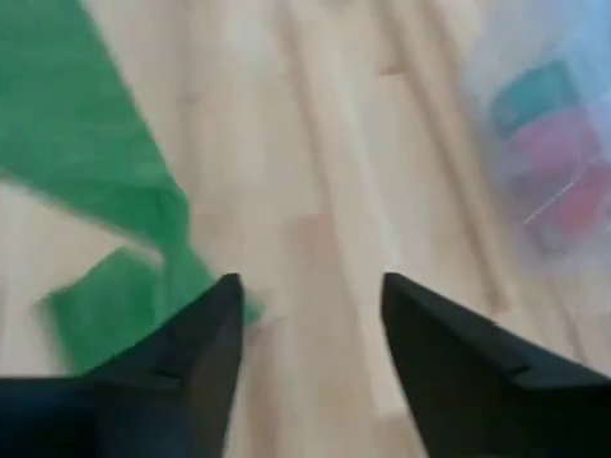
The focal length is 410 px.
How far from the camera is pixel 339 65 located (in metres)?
0.417

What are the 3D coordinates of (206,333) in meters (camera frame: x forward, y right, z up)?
(0.071, -0.017, -0.018)

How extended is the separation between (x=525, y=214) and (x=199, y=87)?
31.3 cm

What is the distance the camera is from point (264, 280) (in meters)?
0.327

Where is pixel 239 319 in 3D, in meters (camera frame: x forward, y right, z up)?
(0.094, -0.015, -0.021)

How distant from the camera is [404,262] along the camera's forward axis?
1.134 feet

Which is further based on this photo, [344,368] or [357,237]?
[357,237]

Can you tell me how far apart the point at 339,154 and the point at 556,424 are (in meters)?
0.339

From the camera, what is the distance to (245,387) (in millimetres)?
296

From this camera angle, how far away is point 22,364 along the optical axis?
0.282 metres

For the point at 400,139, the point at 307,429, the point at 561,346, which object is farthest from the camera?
the point at 400,139

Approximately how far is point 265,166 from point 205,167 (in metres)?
0.053

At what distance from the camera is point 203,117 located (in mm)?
378

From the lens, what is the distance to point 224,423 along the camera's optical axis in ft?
0.268

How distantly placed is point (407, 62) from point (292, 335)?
11.70 inches

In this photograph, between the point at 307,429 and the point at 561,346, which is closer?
the point at 307,429

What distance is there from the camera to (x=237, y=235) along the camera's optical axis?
33.9 cm
